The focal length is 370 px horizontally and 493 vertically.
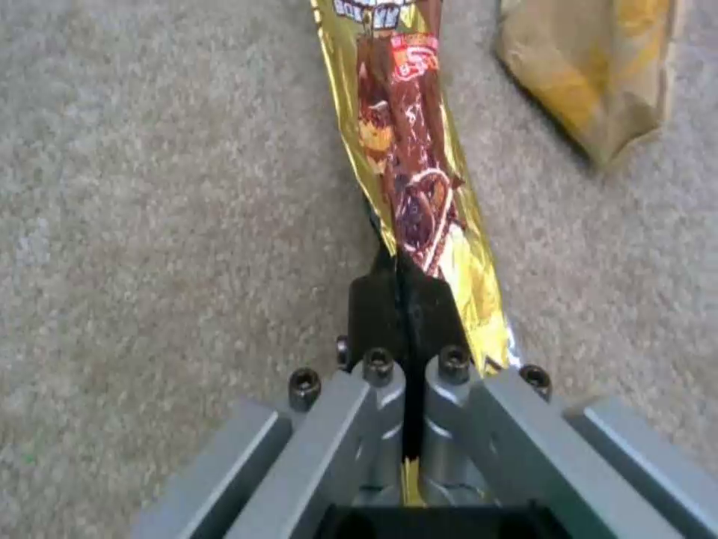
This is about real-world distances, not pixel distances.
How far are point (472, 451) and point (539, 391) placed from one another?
0.019 meters

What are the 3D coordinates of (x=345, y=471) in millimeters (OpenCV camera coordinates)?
(-3, 30, 72)

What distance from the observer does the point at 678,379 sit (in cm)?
14.7

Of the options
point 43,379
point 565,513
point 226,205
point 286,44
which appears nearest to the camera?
point 565,513

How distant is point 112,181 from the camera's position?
13.0 cm

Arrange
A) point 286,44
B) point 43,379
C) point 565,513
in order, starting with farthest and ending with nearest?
point 286,44 > point 43,379 > point 565,513

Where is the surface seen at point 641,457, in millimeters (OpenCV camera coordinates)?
(51, 25, 66)

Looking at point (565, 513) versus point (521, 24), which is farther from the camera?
point (521, 24)

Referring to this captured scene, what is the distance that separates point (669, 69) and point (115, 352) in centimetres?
22.0

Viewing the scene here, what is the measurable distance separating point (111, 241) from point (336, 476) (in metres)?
0.104

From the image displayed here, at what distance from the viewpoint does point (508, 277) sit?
0.487 feet

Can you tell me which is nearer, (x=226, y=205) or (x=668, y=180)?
(x=226, y=205)

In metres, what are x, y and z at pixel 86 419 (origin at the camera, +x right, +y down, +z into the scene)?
(-0.080, 0.032, 0.106)

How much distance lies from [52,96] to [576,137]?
0.222m

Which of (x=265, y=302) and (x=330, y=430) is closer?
(x=330, y=430)

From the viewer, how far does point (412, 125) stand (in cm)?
14.3

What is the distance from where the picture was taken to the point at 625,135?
156 mm

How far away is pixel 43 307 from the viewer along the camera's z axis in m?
0.113

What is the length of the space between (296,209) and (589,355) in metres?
0.123

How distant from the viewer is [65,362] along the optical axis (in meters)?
0.110

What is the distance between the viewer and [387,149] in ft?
0.459

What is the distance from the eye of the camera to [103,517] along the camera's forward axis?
10.0cm

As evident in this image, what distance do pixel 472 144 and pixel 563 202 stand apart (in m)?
0.046
